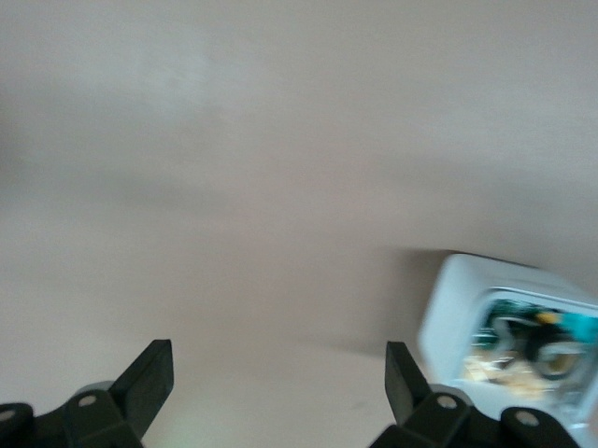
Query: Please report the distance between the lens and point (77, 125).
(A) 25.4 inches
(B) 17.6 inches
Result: (B) 17.6 inches
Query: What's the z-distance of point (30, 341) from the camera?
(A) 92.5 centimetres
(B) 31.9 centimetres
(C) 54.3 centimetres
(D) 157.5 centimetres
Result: (C) 54.3 centimetres
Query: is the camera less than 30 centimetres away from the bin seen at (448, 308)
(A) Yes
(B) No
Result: (B) No
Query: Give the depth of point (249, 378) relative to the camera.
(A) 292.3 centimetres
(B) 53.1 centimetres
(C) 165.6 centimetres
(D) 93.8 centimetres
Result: (B) 53.1 centimetres
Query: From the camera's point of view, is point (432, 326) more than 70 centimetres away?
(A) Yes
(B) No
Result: (B) No
